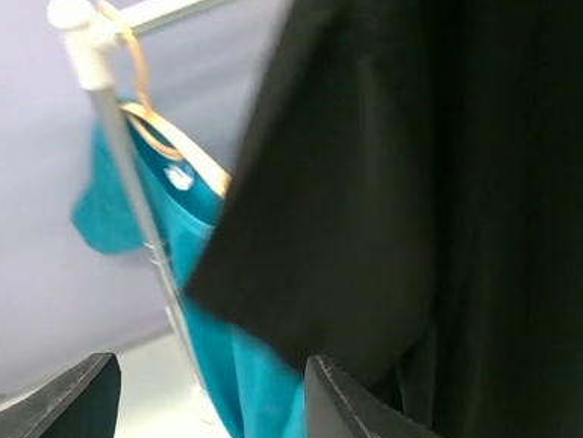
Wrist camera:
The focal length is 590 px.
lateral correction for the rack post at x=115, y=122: Left
